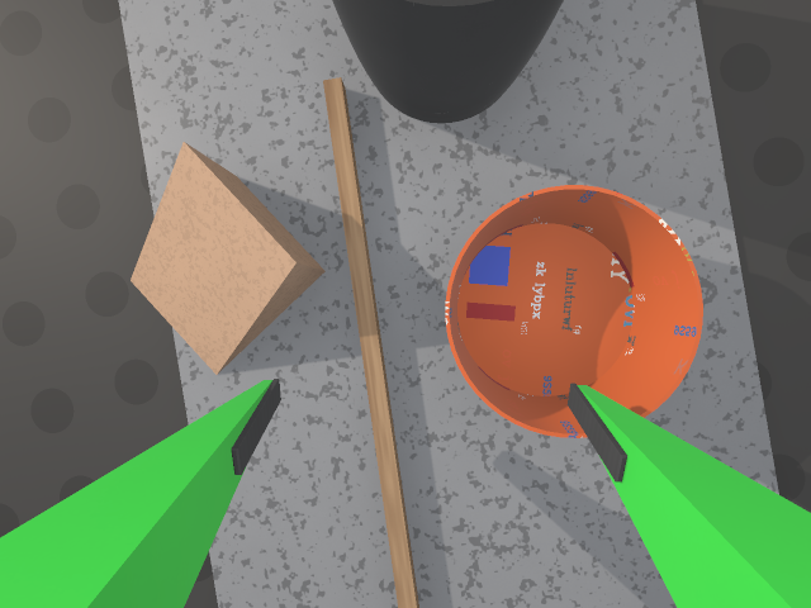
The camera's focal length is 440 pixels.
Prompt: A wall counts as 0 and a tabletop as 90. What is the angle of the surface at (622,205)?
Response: 9°

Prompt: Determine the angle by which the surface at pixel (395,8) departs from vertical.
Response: 0°

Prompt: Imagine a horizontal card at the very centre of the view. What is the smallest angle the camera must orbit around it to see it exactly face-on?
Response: 3°

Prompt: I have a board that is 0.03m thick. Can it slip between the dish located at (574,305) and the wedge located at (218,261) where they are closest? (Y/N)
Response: Y

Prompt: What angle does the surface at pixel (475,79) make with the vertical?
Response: 3°

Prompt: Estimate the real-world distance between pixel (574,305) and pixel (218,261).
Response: 0.15m

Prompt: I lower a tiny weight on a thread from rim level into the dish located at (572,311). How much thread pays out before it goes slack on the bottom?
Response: 0.04m

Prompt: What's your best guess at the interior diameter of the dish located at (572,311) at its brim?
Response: 0.09m

